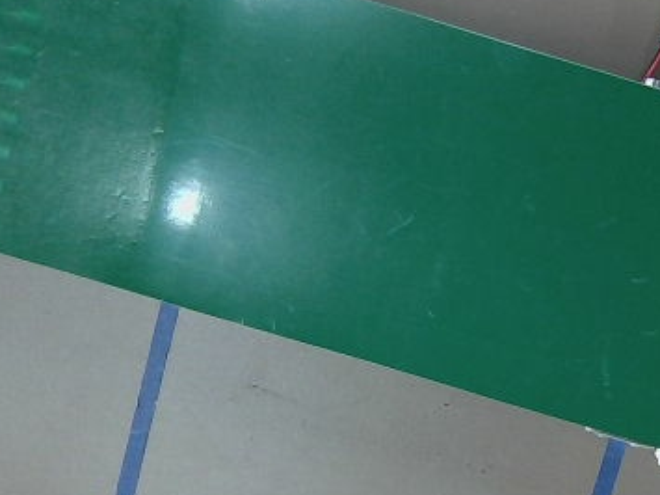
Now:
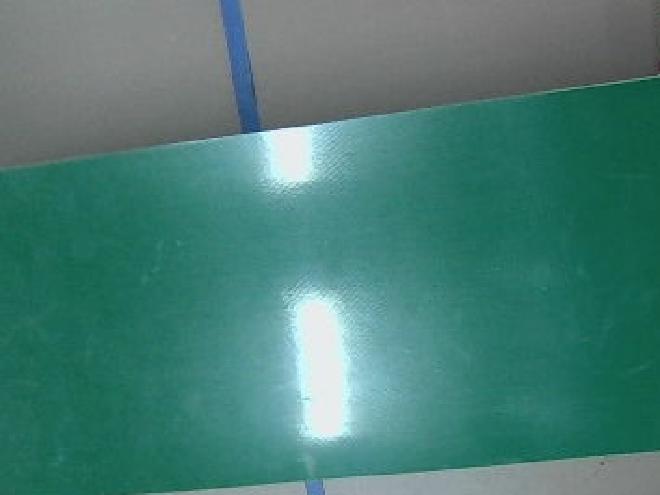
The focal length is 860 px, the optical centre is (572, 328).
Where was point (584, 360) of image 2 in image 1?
[476, 296]
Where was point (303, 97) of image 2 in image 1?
out of view
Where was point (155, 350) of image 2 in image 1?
[74, 121]
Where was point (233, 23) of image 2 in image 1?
out of view
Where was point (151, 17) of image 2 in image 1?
out of view
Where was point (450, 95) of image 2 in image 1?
[449, 21]
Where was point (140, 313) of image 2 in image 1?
[75, 81]
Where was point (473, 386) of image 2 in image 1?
[366, 278]
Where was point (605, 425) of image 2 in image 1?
[470, 360]
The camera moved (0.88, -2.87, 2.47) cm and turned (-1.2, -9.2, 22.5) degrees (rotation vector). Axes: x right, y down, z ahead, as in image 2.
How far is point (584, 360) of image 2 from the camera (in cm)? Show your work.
Same point in image 1: (476, 296)
Lens distortion: small
Without the rotation = (476, 296) rotated by (1.2, 9.2, -22.5) degrees = (603, 291)
Parallax in y = 291 - 360 = -69 px
Pixels from centre = 291 - 328 = -37 px
Depth = (focal length * move down - pixels from centre * move ahead) / parallax = (860 * (-2.87) - (-37) * 2.47) / (-69) = (-2468.2 - (-91.39)) / (-69) = -2376.81 / (-69) = 34.4 cm
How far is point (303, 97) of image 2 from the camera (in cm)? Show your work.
Same point in image 1: out of view, so can't triangulate
Estimated depth ≈ 41.6 cm
